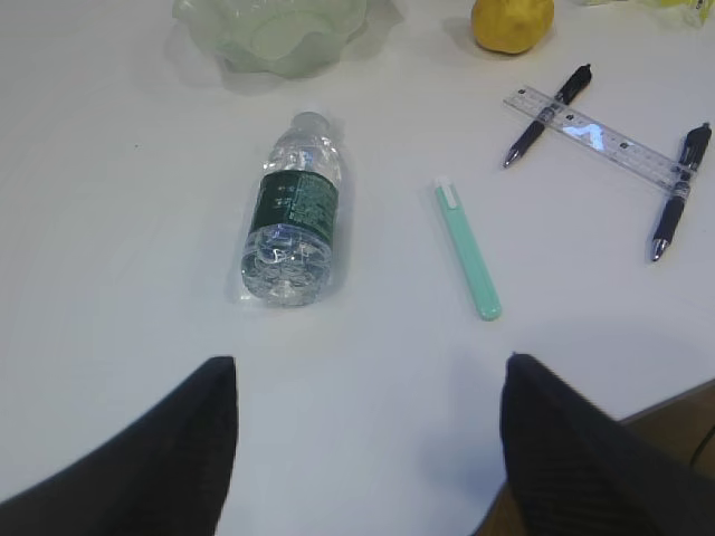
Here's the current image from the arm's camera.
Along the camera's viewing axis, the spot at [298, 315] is 15.4 inches out.
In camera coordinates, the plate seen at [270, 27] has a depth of 23.9 inches.
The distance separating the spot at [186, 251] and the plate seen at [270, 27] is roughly 11.9 inches.
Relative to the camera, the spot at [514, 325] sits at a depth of 14.4 inches.
